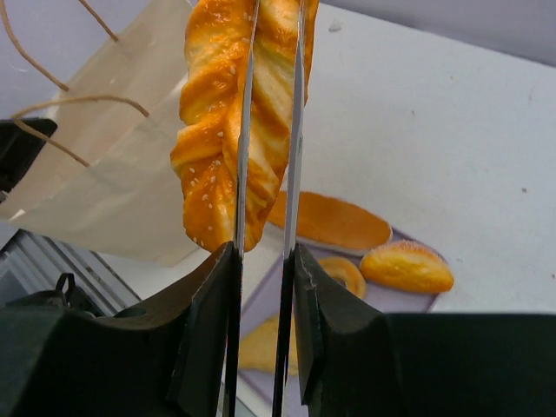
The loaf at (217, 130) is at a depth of 20.4 cm.
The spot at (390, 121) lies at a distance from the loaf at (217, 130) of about 45.6 cm.
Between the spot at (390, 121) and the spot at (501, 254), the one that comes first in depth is the spot at (501, 254).
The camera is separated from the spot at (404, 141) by 56.3 cm.
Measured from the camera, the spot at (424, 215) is 50.9 cm away.
